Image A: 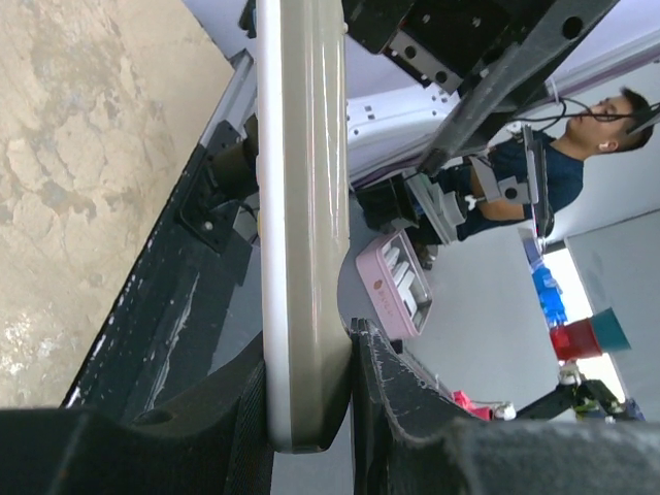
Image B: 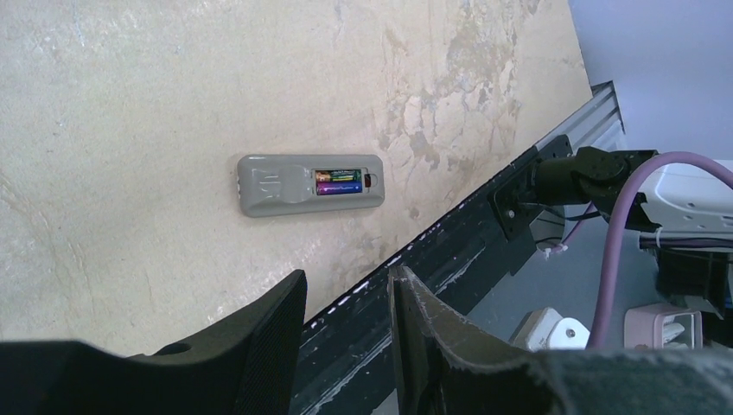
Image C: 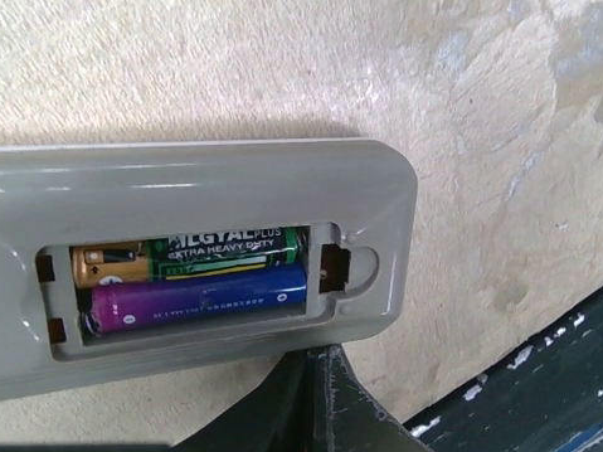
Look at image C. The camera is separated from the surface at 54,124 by 4 in.
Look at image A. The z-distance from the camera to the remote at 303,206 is 4 in.
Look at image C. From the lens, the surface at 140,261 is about 4 in away.
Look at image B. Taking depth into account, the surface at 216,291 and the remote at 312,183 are 4 in apart.
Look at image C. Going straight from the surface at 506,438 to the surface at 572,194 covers 4 in.
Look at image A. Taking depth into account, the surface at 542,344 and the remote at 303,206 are 111 in apart.
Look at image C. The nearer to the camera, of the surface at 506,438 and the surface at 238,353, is the surface at 238,353.
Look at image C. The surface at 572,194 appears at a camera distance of 6 in.
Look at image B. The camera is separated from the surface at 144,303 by 10 in.
